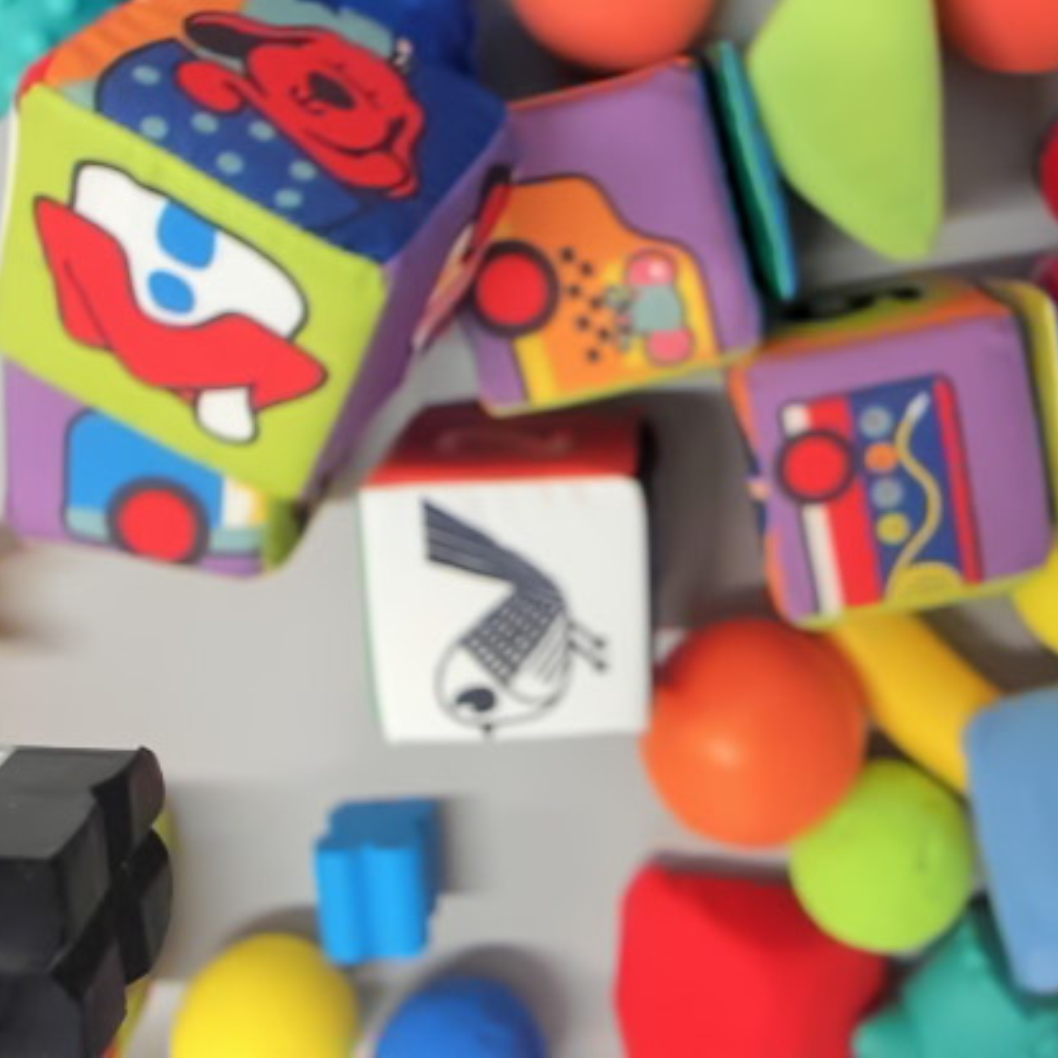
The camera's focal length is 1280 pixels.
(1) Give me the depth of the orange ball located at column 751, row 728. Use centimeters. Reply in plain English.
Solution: The camera is separated from the orange ball located at column 751, row 728 by 38.6cm.
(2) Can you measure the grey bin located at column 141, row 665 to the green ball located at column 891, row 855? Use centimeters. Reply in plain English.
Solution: The direct distance between the grey bin located at column 141, row 665 and the green ball located at column 891, row 855 works out to 26.1cm.
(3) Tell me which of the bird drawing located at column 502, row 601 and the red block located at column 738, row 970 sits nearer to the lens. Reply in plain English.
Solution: Weighing the bird drawing located at column 502, row 601 against the red block located at column 738, row 970 for camera distance, the nearer is the bird drawing.
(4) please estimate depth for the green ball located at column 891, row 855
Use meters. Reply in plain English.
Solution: The green ball located at column 891, row 855 sits 0.412m from the camera.
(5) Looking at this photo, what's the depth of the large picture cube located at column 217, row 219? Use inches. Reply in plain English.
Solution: Seen from the camera, the large picture cube located at column 217, row 219 lies at a depth of 9.9in.
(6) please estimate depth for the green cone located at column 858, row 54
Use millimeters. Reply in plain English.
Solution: The z-distance from the camera to the green cone located at column 858, row 54 is 325mm.
